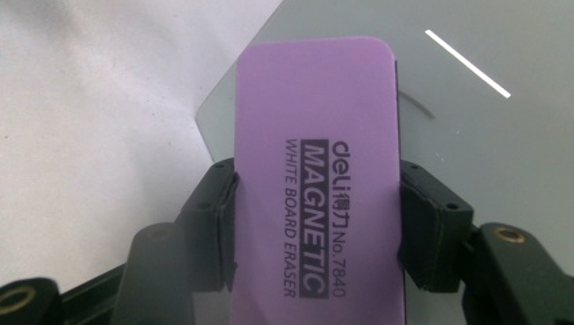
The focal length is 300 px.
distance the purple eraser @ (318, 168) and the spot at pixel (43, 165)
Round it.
I get 5 inches.

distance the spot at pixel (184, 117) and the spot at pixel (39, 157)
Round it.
I get 3 inches.

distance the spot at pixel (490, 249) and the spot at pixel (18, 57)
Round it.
I get 9 inches.

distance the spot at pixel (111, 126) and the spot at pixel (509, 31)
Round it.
I get 7 inches.

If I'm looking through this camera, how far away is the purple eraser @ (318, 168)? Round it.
It's about 3 inches away.

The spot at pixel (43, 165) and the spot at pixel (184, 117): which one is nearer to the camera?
It's the spot at pixel (43, 165).

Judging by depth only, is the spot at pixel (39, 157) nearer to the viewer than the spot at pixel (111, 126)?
Yes

